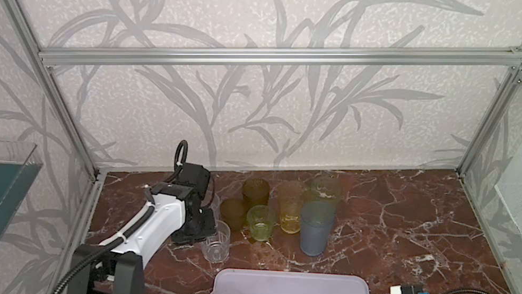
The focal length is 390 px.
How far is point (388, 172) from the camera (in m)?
1.239
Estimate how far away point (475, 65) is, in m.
1.017
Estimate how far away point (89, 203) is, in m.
1.194
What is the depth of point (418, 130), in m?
1.180
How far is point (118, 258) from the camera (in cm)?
54.1
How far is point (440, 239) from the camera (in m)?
1.079
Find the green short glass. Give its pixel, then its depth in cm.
(261, 218), 107.2 cm
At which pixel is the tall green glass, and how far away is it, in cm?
(325, 182), 127.0 cm
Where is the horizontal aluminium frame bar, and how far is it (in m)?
(492, 57), 0.969 m
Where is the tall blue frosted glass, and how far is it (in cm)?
(318, 215), 103.5 cm
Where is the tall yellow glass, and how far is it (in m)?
(288, 196), 1.048 m
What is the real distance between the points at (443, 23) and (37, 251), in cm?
115.3
